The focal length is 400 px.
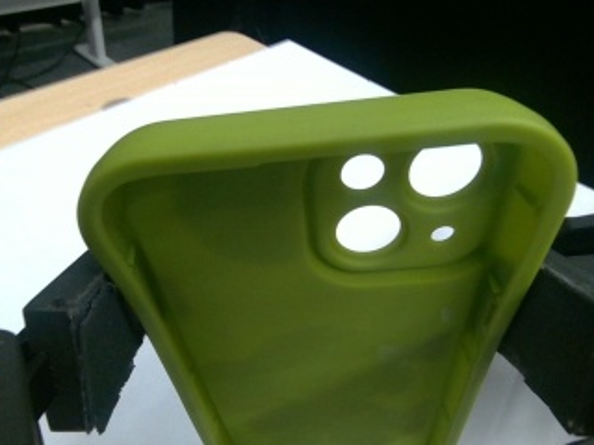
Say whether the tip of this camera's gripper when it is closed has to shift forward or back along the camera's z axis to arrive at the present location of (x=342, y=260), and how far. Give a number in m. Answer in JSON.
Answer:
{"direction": "back", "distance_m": 0.032}

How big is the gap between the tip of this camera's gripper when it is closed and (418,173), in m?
0.302

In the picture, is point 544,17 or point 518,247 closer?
point 518,247

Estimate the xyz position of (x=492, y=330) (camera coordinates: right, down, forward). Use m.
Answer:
(0.040, 0.022, 0.085)

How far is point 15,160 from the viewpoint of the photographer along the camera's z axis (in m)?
0.297

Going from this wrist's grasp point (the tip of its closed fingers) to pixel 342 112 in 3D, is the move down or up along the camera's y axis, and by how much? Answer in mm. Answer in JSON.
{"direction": "up", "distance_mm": 25}

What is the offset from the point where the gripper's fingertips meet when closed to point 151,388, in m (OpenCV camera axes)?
(-0.081, 0.080, 0.093)

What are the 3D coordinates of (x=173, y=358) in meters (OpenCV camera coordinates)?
(-0.026, 0.029, 0.084)

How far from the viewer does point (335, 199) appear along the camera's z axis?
75 mm

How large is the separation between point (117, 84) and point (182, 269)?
424mm

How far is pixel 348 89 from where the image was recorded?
1.558ft

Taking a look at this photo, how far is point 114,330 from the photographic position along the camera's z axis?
7.5 cm

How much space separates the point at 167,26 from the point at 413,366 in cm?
230.6

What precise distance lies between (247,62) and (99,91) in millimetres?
170

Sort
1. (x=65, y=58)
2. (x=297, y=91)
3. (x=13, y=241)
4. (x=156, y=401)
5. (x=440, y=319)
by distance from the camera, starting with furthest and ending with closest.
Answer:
(x=65, y=58) → (x=297, y=91) → (x=13, y=241) → (x=156, y=401) → (x=440, y=319)

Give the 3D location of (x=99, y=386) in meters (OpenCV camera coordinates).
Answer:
(-0.035, 0.029, 0.070)

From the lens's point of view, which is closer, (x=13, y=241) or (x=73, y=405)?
(x=73, y=405)

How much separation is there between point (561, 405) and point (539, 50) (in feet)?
2.691

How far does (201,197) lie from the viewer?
0.233 ft

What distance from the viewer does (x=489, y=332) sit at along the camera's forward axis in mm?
85

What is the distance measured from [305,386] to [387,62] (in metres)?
1.000

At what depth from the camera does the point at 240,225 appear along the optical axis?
7.5 centimetres

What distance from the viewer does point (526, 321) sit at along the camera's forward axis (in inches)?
3.24

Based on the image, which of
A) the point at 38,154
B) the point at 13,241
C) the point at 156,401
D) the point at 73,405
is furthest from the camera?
the point at 38,154

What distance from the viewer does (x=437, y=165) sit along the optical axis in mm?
403

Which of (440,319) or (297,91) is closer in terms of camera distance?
(440,319)
